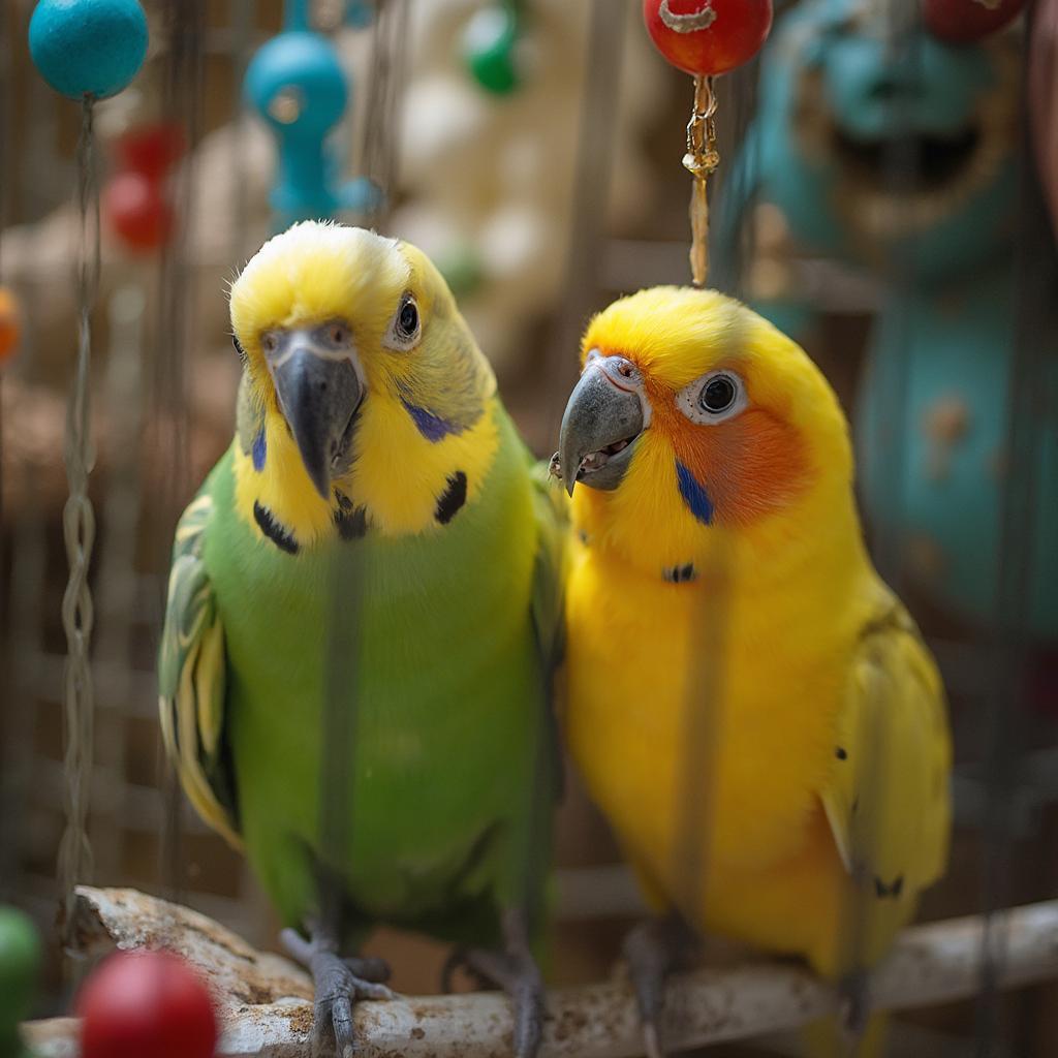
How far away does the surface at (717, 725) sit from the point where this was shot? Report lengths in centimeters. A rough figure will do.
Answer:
29
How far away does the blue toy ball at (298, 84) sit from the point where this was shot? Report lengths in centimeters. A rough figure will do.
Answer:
33
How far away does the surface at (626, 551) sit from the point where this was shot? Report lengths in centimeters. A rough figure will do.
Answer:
28
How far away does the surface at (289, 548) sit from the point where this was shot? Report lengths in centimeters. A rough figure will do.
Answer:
27
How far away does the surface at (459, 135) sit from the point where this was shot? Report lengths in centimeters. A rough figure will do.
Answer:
49
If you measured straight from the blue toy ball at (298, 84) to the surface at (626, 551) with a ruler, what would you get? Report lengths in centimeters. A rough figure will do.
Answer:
11
